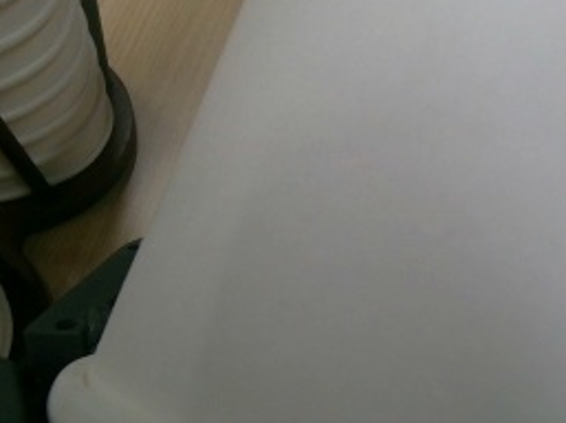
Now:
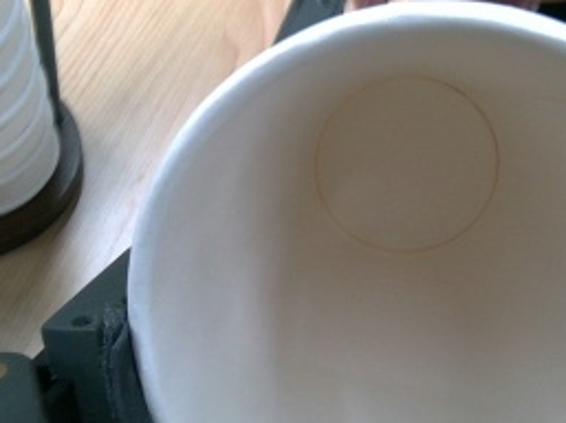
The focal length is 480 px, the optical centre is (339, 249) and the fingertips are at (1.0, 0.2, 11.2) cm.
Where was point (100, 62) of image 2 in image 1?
[139, 28]
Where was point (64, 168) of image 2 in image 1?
[119, 132]
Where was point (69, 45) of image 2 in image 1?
[109, 14]
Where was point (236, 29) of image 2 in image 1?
out of view
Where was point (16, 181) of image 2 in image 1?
[79, 145]
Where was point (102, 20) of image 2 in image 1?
out of view
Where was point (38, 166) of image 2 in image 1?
[96, 130]
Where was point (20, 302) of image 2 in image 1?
[95, 258]
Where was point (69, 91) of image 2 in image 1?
[115, 58]
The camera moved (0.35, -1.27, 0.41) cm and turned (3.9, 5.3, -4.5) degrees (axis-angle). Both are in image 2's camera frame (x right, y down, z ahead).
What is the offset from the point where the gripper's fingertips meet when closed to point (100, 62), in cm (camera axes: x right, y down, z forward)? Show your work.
Same point in image 1: (139, 28)
Lens distortion: small
Without the rotation = (139, 28) rotated by (-3.9, -5.3, 4.5) degrees = (109, 41)
Disparity in y = 41 − 62 = -21 px
Pixels from centre = 41 − 249 = -208 px
Depth = (focal length × move down − pixels from centre × move ahead) ÷ disparity = (480 × (-1.27) − (-208) × 0.41) ÷ (-21) = (-609.6 − (-85.28)) ÷ (-21) = -524.32 ÷ (-21) = 25.0 cm
Right of the camera ≈ -12.6 cm
Down from the camera ≈ -9.8 cm
Offset = (right, down, depth) − fingertips = (-12.6, -9.8, 25.0) − (1.0, 0.2, 11.2) = (-13.6, -10.0, 13.8) cm
Would the fingertips close on that exact spot? no
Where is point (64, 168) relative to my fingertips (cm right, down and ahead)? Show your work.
Same point in image 1: (119, 132)
Lens distortion: small
Without the rotation = (119, 132) rotated by (-3.9, -5.3, 4.5) degrees = (76, 142)
Disparity in y = 142 − 168 = -26 px
Pixels from centre = 142 − 249 = -107 px
Depth = (focal length × move down − pixels from centre × move ahead) ÷ disparity = (480 × (-1.27) − (-107) × 0.41) ÷ (-26) = (-609.6 − (-43.87)) ÷ (-26) = -565.73 ÷ (-26) = 21.8 cm
Right of the camera = (x − centre x) × depth ÷ focal length = (64 − 339) × 21.8 ÷ 480 = -12.5 cm
Down from the camera = (y − centre y) × depth ÷ focal length = (168 − 249) × 21.8 ÷ 480 = -3.7 cm
Offset = (right, down, depth) − fingertips = (-12.5, -3.7, 21.8) − (1.0, 0.2, 11.2) = (-13.5, -3.9, 10.6) cm
Would the fingertips close on that exact spot? no
